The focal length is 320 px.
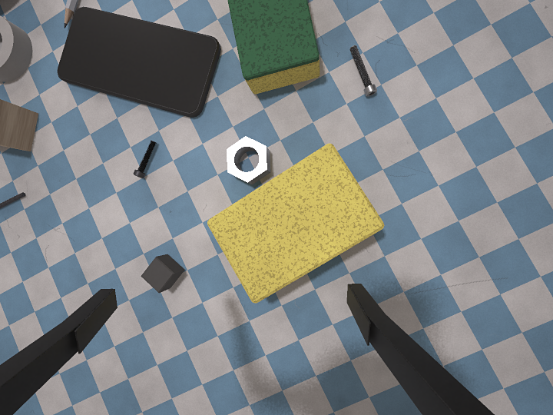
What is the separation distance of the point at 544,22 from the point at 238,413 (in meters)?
0.385

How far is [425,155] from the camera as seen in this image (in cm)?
24.9

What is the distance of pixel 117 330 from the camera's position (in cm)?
28.4

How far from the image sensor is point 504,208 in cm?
23.9

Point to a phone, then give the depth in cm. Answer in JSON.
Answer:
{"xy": [140, 61], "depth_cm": 28.1}

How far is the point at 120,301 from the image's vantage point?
285 mm

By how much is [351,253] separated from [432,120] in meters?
0.121

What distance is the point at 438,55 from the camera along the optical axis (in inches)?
9.85

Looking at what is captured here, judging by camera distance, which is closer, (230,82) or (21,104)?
(230,82)

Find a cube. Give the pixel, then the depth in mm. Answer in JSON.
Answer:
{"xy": [162, 273], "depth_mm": 257}

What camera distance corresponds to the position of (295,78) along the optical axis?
0.842 ft

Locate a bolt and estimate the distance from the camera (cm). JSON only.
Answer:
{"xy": [144, 161], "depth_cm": 27.9}

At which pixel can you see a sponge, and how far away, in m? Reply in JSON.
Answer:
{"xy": [294, 223], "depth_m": 0.225}

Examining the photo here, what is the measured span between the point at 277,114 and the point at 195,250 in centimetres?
13.5

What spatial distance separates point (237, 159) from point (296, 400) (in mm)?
201

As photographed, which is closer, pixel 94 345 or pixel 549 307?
pixel 549 307

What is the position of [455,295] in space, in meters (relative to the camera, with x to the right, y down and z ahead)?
(0.135, 0.066, 0.242)

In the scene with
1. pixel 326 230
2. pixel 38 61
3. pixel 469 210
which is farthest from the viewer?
pixel 38 61

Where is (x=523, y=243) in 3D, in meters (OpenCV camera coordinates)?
(0.182, 0.026, 0.236)

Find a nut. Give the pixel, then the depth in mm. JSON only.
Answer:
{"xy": [240, 151], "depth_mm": 261}

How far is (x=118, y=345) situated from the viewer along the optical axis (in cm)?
28.3

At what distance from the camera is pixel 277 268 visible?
0.739 ft
